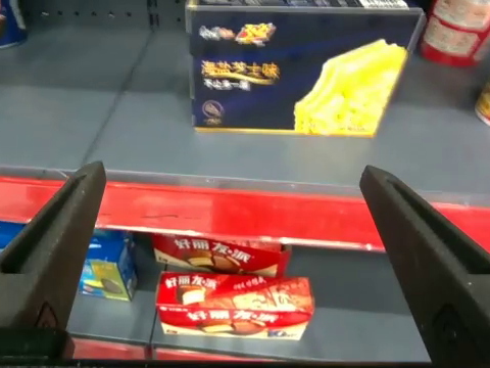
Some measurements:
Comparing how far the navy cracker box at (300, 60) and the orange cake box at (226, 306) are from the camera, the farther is the orange cake box.
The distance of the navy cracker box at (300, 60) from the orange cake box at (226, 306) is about 36 centimeters.
